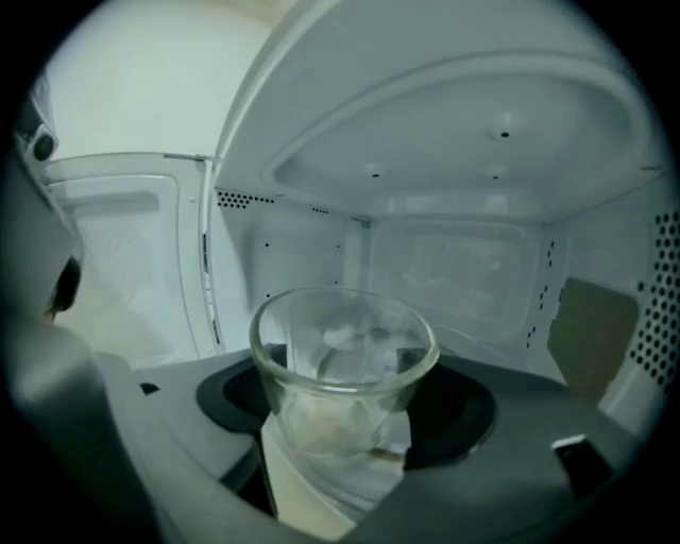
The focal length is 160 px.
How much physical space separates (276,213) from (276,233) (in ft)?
0.07

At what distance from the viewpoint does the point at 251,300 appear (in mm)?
151

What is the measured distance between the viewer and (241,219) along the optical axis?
132 mm

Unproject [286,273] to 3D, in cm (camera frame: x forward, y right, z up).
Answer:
(18.4, -6.5, -0.5)

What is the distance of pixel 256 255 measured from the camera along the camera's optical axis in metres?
0.15

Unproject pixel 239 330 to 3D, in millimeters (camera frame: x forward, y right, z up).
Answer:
(142, -104, -63)

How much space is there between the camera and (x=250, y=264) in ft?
0.48

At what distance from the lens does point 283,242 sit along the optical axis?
0.17 meters

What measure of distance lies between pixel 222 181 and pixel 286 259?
104mm

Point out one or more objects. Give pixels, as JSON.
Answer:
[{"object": "clear glass cup", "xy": [343, 368]}]

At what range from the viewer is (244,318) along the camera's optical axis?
0.15 meters

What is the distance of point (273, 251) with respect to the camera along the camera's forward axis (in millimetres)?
166

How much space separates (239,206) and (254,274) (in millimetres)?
68

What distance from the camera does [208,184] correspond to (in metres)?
0.11

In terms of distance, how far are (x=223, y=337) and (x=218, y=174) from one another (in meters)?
0.15
